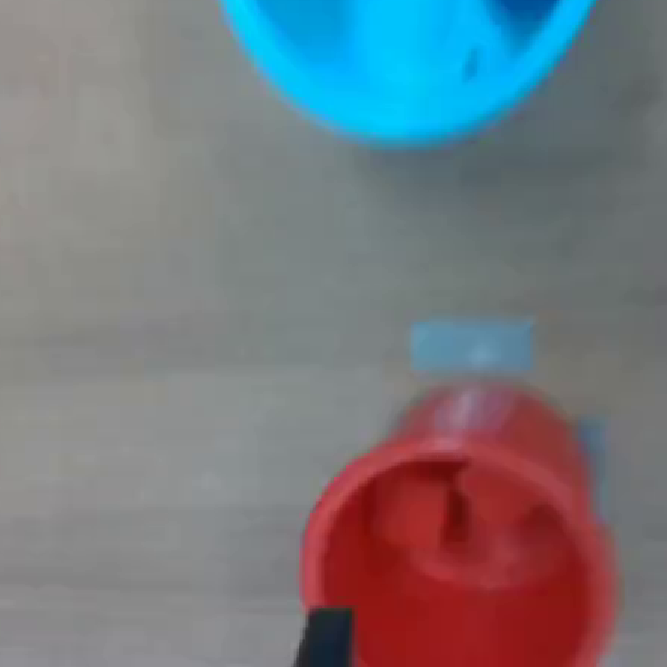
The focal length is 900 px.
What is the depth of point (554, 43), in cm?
22.0
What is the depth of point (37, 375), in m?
0.366
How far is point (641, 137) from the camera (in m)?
0.297
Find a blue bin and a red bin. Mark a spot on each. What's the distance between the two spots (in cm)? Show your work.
Blue bin: at (400, 45), depth: about 29.3 cm
Red bin: at (458, 547), depth: about 34.6 cm
Difference across the image: about 17.6 cm
Depth difference = 34.6 - 29.3 = 5.3 cm
Distance = sqrt(difference across the image^2 + depth difference^2) = sqrt(17.6^2 + 5.3^2) = 18.4 cm
